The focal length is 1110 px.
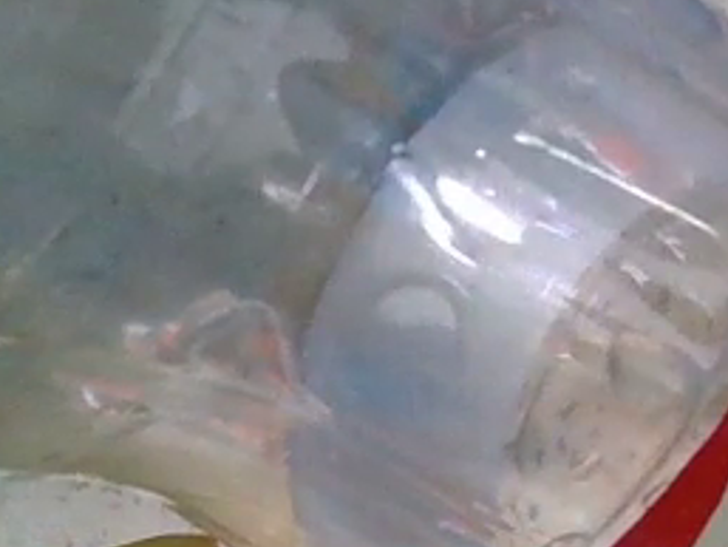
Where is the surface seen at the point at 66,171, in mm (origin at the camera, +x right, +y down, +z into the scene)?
(-29, -10, 113)

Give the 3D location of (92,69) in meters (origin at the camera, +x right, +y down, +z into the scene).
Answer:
(-0.026, -0.020, 0.112)

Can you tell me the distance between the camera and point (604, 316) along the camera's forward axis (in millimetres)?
79

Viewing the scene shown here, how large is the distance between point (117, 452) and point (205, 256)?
0.071 feet

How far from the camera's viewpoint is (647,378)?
0.08m

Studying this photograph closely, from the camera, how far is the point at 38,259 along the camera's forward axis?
0.11 m

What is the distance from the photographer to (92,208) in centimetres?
11.4

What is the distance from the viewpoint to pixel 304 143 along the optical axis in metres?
0.12

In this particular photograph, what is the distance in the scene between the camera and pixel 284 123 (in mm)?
121

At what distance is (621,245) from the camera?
80 mm

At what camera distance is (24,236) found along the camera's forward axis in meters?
0.11

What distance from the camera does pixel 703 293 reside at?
81 millimetres

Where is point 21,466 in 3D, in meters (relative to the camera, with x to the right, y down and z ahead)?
(-0.033, 0.019, 0.116)

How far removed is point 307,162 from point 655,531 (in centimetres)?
5.9
